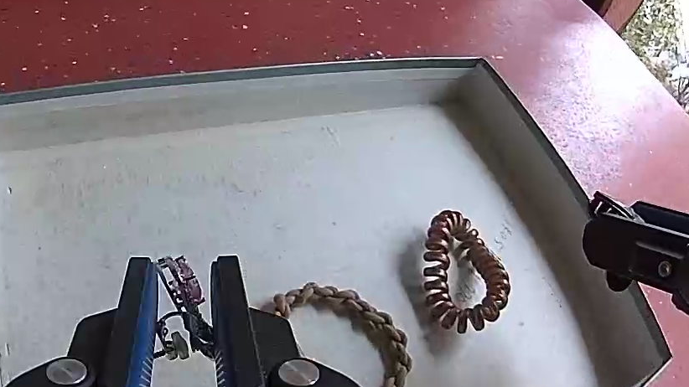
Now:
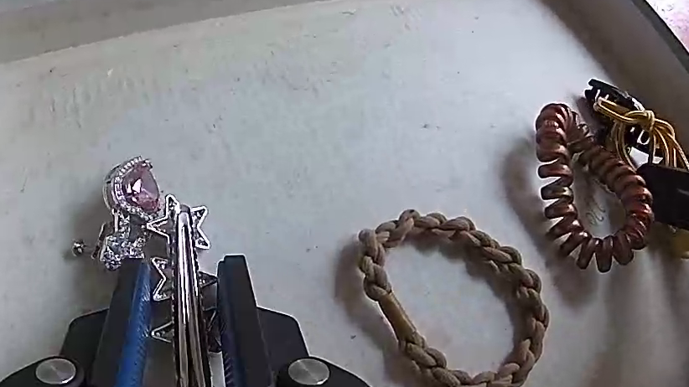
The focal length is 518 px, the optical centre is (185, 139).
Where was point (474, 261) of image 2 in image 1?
[357, 321]
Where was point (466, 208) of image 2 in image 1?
[355, 283]
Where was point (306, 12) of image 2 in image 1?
[255, 130]
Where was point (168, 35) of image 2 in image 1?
[151, 141]
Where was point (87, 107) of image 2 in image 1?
[88, 191]
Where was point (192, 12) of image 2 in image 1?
[169, 125]
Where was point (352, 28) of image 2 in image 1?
[289, 145]
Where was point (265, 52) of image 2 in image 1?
[221, 160]
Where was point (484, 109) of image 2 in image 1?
[384, 211]
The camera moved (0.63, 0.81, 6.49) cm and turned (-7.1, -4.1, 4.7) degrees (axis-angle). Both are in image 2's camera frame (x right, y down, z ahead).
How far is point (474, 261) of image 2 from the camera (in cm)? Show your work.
Match in image 1: (357, 321)
Lens distortion: too large to triangulate
Depth ≈ 12.8 cm
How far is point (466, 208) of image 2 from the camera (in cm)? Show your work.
Match in image 1: (355, 283)
Lens distortion: too large to triangulate
Depth ≈ 14.0 cm
